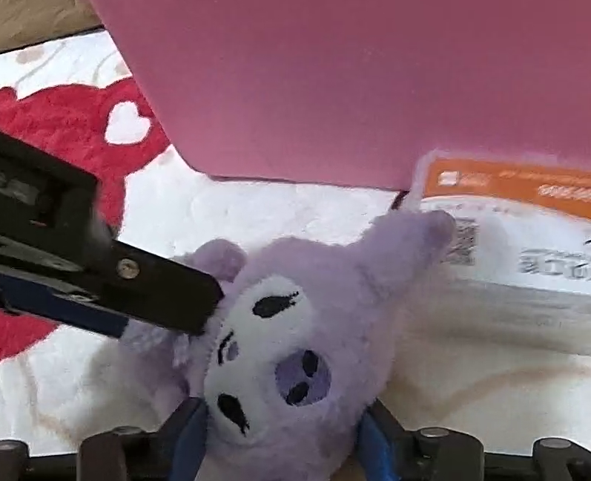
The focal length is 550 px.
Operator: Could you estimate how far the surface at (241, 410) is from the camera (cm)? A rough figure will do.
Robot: Maybe 12 cm.
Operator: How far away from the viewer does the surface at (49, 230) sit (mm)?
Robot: 86 mm, roughly.
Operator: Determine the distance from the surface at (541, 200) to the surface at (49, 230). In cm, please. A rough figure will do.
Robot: I'd say 14 cm.
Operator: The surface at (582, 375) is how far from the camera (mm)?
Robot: Estimated at 149 mm.
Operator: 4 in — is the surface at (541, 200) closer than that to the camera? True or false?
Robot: False
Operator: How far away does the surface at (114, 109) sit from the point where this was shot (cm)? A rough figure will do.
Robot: It's roughly 31 cm from the lens.
